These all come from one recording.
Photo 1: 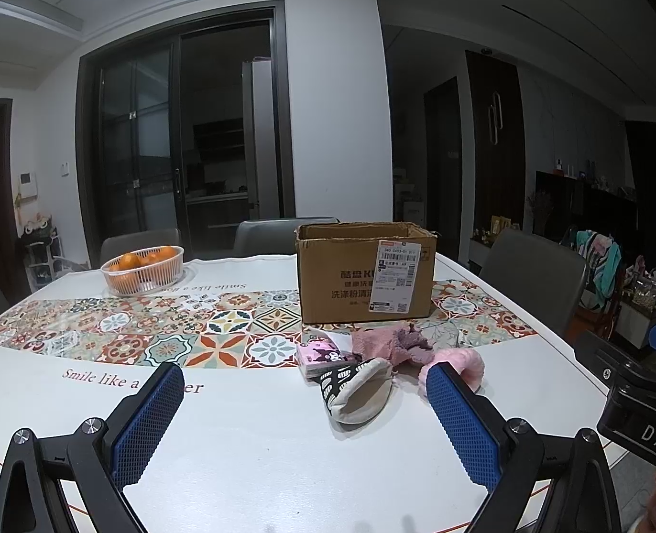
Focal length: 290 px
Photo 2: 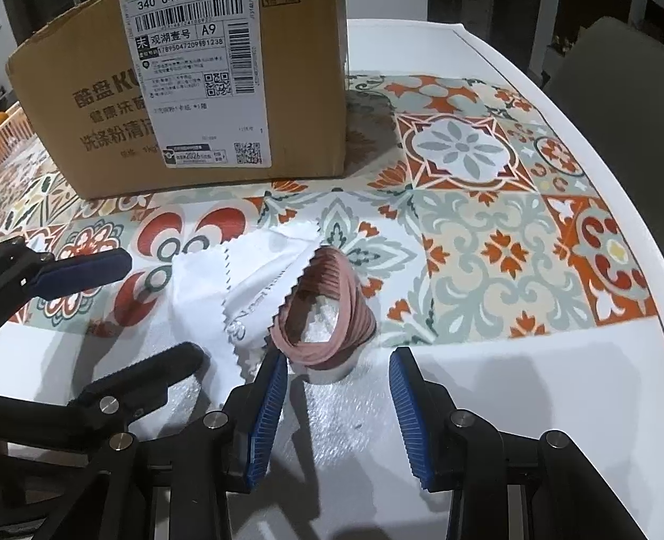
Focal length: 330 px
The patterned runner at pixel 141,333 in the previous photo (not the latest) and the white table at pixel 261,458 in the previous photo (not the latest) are 36.8 cm apart.
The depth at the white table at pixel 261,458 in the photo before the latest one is 24.2 cm.
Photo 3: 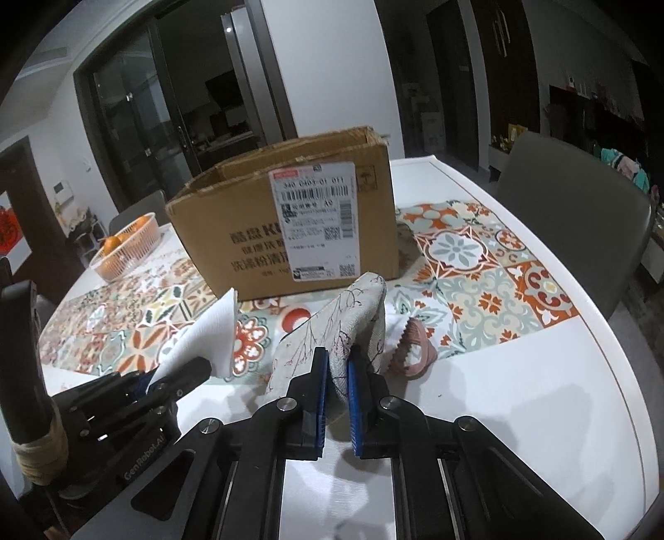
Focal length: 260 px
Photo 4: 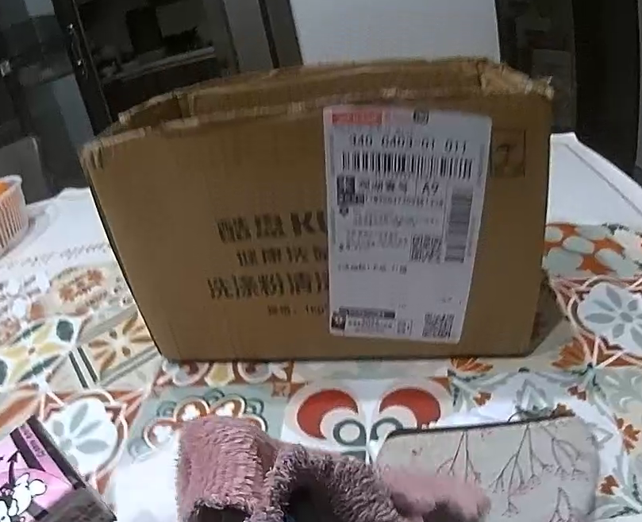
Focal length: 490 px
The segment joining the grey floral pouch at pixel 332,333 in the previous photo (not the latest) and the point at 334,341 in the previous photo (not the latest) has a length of 0.8 cm.
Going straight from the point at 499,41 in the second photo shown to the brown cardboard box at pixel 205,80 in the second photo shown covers 343.4 cm.
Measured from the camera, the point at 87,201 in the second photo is 22.4 cm away.
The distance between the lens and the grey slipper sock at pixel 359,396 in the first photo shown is 29.9 cm.
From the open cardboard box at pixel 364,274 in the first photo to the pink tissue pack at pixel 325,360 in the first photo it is 17.0 cm.
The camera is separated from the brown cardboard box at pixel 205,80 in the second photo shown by 14.1 cm.
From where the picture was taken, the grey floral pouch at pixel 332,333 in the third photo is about 12.2 cm away.
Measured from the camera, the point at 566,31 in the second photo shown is 134.2 cm away.
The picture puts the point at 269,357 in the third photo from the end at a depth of 11.0 cm.
